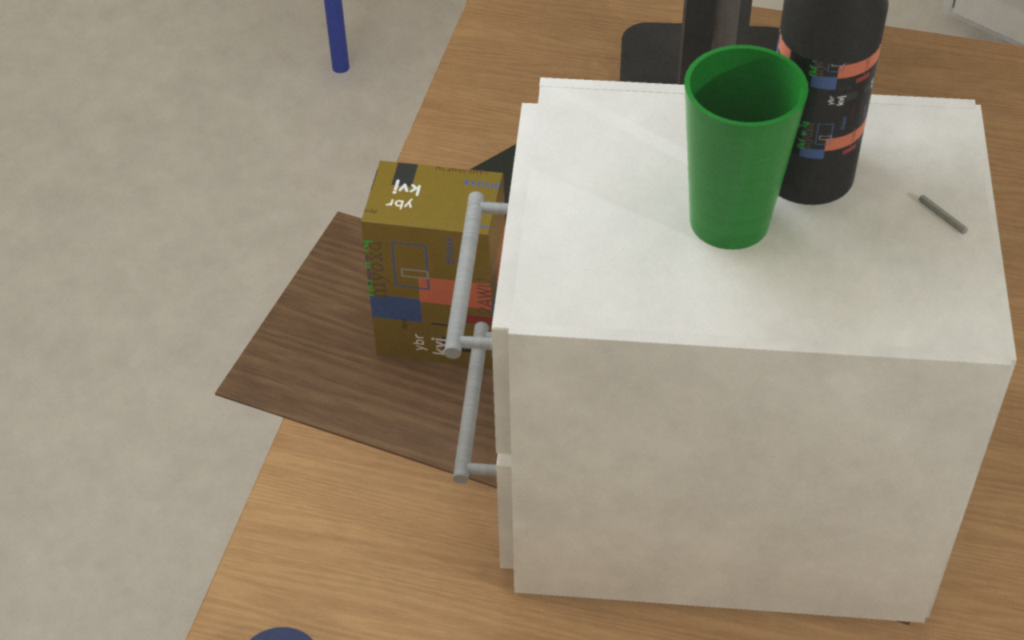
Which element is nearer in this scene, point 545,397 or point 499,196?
point 545,397

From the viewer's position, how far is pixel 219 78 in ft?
8.62

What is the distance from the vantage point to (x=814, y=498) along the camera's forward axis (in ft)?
3.48

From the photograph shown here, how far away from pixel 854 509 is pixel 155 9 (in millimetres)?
1979

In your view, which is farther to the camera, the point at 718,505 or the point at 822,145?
the point at 718,505

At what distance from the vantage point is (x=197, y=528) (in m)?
2.06

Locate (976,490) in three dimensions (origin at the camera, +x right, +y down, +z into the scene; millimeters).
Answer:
(352, 129, 1239)

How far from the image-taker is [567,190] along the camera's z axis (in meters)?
1.05

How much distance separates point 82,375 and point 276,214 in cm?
38.7

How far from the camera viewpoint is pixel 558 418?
102.3 cm

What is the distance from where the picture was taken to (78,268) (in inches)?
92.75

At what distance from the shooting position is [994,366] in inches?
37.30

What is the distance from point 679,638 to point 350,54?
168.6cm

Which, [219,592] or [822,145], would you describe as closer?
[822,145]

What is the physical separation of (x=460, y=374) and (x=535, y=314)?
0.35 m

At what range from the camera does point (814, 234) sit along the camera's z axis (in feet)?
3.34

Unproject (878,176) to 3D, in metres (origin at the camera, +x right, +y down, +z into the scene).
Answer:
(0.236, -0.092, 1.050)
